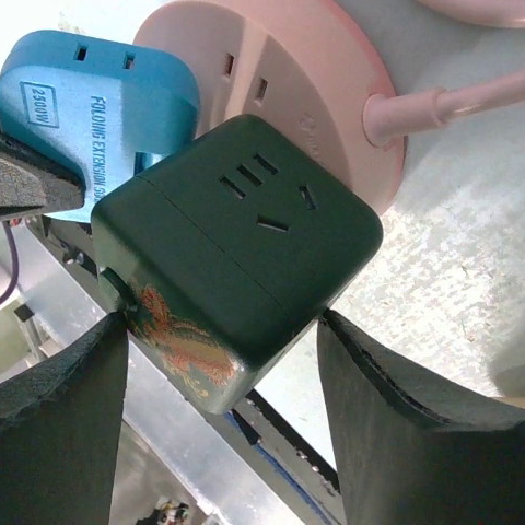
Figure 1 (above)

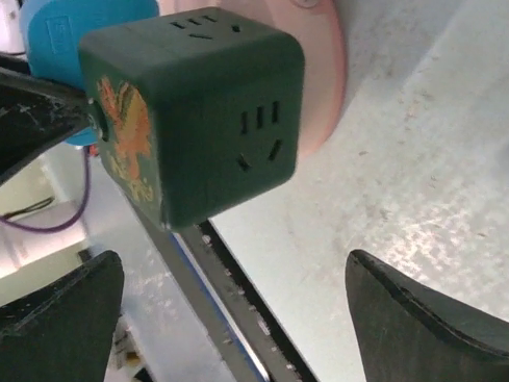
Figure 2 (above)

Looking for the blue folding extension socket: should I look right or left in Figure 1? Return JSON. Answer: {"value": "left"}
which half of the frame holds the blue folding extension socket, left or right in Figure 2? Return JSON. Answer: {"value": "left"}
